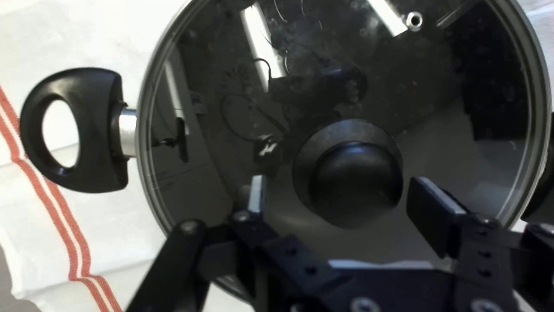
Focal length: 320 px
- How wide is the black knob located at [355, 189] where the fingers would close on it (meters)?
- 0.045 m
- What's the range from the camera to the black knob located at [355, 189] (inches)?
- 5.8 in
